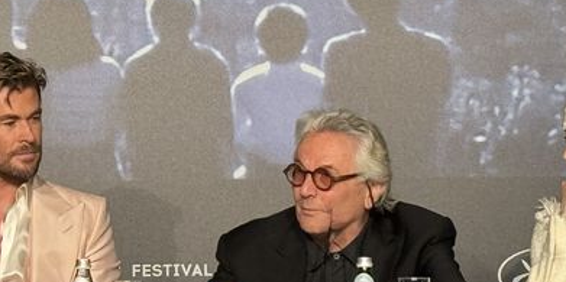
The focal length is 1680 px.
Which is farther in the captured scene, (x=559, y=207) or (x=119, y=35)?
(x=119, y=35)

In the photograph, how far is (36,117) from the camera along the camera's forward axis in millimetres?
5037

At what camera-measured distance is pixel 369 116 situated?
221 inches

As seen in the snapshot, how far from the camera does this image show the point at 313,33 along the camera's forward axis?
5.61 metres

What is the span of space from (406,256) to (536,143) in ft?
3.52

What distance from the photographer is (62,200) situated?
16.7ft

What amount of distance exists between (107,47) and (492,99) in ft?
4.25

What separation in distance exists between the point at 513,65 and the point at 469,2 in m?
0.26

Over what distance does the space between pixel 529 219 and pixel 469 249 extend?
0.74 ft

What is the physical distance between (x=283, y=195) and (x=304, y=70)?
429 mm

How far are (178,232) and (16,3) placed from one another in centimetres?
93

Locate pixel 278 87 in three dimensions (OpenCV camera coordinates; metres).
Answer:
(-0.01, -0.18, 5.59)

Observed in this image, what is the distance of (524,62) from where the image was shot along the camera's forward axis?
564 centimetres

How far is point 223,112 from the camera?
561 cm

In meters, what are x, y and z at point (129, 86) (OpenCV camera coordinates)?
(-0.51, -0.18, 5.61)

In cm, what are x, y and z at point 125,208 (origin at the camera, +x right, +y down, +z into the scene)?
(-53, 23, 562)

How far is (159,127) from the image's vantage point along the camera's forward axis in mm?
5628

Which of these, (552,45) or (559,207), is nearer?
(559,207)

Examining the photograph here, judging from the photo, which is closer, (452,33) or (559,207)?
(559,207)

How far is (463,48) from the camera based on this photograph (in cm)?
564

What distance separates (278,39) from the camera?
221 inches
